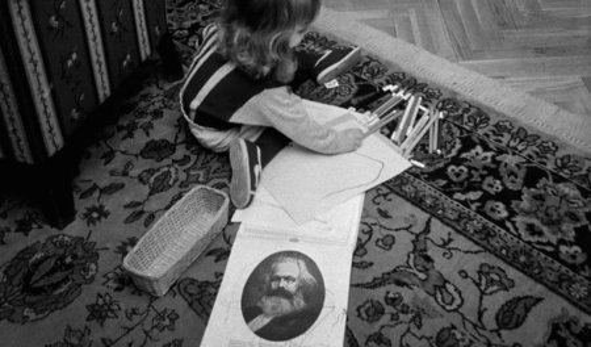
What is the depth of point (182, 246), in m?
0.898
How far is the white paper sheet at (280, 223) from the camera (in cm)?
94.5
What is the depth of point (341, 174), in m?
1.022
